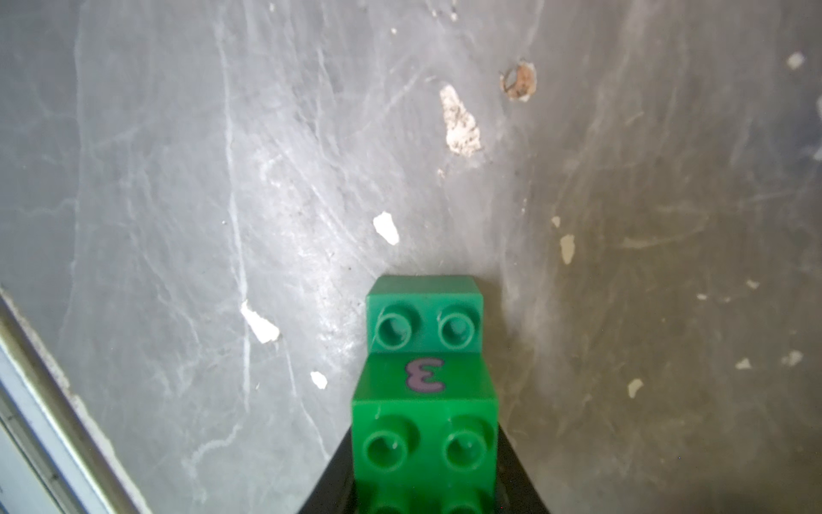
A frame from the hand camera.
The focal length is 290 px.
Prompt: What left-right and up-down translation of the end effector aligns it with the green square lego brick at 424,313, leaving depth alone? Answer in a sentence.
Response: The offset is 0.0 cm right and 4.0 cm up.

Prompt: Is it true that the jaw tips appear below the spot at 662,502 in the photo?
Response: No.

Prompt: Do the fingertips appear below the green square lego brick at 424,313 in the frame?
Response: Yes.

